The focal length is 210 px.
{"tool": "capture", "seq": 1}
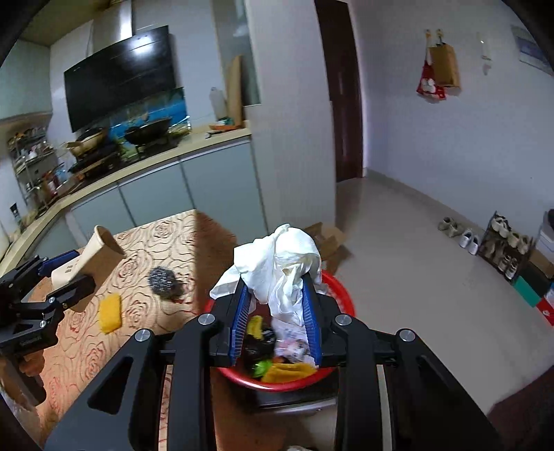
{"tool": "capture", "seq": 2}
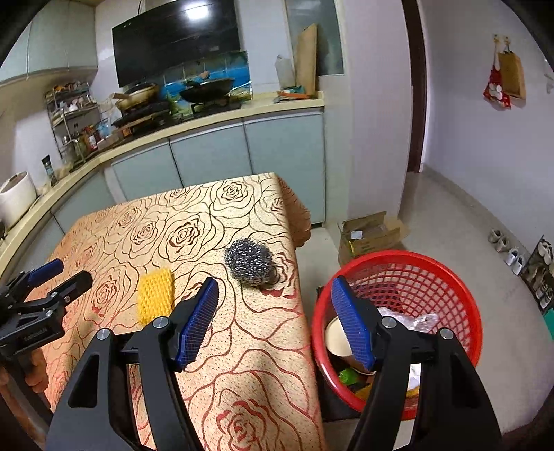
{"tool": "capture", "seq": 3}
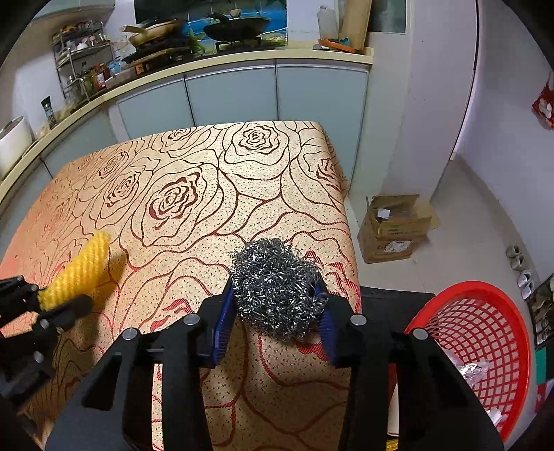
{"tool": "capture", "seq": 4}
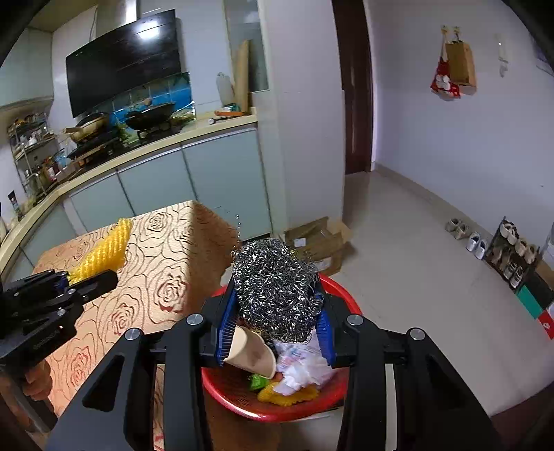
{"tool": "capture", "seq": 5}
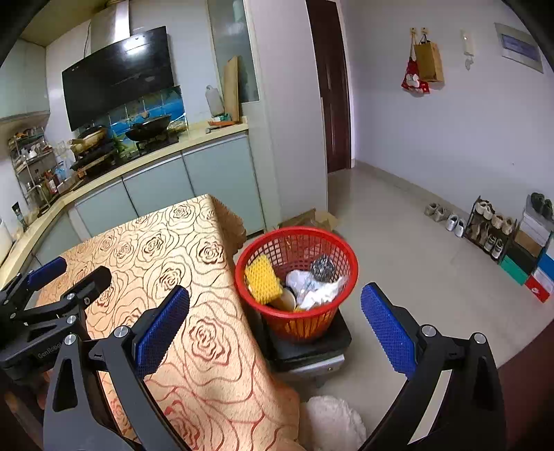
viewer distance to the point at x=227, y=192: 124.4 cm
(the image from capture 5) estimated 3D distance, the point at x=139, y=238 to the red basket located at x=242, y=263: 31.8 cm
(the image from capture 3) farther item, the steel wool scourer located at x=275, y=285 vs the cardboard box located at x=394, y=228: the cardboard box
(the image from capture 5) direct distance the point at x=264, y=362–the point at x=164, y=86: 160.7 cm
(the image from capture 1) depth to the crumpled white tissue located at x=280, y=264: 11.1 cm
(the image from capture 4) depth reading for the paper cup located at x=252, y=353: 23.9 cm
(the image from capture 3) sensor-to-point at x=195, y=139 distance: 28.7 cm
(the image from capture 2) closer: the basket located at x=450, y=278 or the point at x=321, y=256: the basket located at x=450, y=278
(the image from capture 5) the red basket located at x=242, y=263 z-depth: 37.2 cm
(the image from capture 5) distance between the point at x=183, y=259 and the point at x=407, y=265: 122.4 cm
